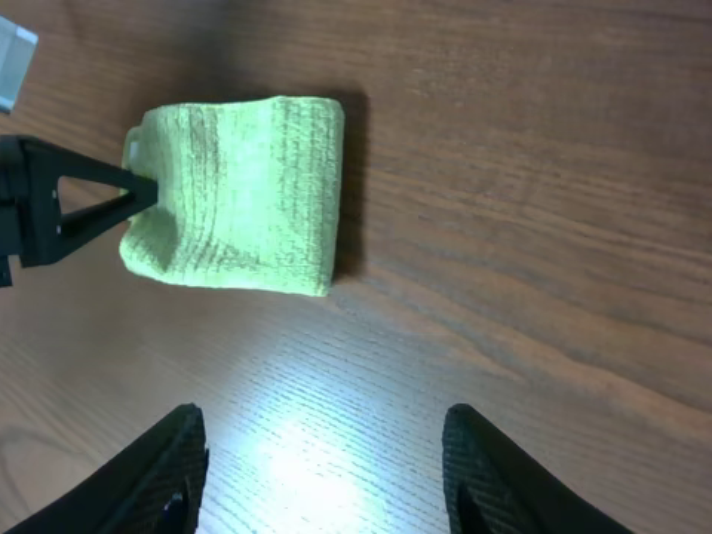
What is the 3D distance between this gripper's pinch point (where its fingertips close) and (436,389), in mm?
191

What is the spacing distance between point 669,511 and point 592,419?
0.050 metres

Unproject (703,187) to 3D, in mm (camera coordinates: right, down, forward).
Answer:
(165, -38, 241)

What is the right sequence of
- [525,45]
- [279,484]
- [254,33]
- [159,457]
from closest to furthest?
[159,457] → [525,45] → [279,484] → [254,33]

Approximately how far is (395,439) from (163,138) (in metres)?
0.235

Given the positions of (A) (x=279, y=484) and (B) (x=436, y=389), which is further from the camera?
(A) (x=279, y=484)

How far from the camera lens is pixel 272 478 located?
0.304 metres

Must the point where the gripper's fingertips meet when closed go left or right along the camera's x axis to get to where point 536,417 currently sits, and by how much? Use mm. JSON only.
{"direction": "right", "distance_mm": 101}

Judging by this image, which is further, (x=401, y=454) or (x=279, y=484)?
(x=279, y=484)

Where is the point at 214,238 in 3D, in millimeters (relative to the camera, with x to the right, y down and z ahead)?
(-88, -18, 293)

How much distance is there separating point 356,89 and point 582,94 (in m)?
0.126

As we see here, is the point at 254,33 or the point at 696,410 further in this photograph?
the point at 254,33

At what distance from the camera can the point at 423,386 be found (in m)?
0.277

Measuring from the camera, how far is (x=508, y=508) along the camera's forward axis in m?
0.069

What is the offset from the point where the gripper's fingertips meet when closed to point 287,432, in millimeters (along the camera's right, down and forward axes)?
(-36, 70, 208)

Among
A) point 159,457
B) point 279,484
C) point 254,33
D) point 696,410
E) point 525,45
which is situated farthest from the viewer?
point 254,33

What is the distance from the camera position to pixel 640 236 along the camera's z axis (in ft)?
0.813

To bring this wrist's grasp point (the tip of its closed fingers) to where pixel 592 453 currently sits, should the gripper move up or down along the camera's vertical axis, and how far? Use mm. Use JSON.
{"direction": "down", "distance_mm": 58}

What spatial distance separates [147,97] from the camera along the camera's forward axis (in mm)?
357

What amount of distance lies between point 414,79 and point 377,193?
0.234ft

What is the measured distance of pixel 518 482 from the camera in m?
0.066

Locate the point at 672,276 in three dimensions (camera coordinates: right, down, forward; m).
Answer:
(0.152, 0.005, 0.242)

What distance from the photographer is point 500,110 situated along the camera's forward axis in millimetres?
273

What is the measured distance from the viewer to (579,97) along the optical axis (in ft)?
0.854

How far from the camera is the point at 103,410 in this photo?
0.354 meters

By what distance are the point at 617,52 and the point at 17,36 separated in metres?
0.299

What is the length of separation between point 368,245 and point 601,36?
0.165m
